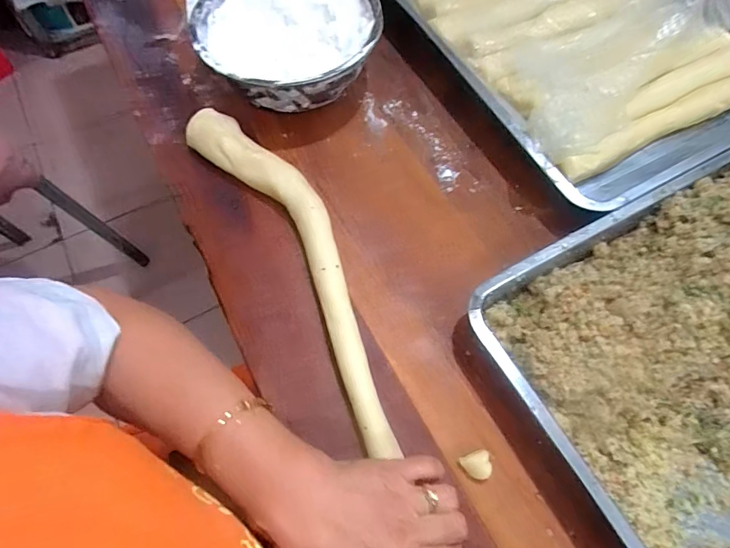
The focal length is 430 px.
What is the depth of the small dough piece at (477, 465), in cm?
37.2
